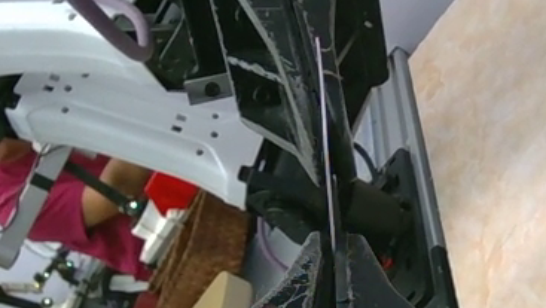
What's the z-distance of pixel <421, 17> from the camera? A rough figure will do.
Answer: Estimated at 77 centimetres.
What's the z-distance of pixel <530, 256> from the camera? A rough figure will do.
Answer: Estimated at 40 centimetres.
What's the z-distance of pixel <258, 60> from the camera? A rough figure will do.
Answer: Estimated at 23 centimetres.
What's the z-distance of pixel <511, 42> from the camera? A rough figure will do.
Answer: Estimated at 55 centimetres.
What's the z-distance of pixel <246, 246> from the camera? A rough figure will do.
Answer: Estimated at 95 centimetres.
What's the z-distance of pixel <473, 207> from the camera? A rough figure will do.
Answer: Estimated at 49 centimetres.
